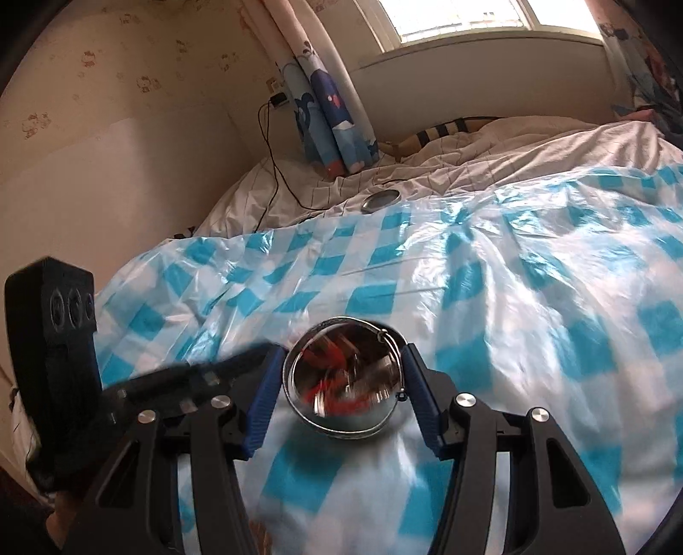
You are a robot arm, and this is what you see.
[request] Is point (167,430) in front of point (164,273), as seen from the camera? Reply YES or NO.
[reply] YES
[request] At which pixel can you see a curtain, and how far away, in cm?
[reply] (328,119), 70.7 cm
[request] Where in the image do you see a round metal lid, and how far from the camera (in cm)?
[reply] (379,199), 62.3 cm
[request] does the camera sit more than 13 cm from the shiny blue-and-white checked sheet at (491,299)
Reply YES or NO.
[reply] YES
